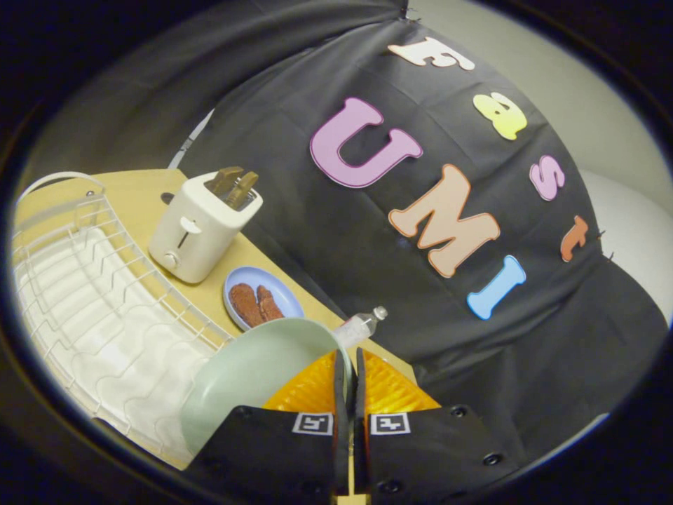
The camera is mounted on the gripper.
<question>Tell me the distance between the point at (391, 327) and the point at (308, 151). [mm]</question>
<answer>About 764 millimetres apart.</answer>
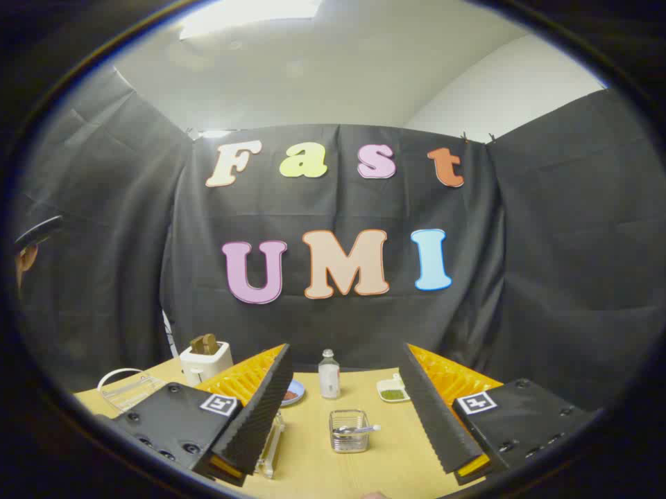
<question>Tell me the distance between the point at (456, 244) and the point at (300, 347). [mm]</question>
<answer>About 877 millimetres apart.</answer>
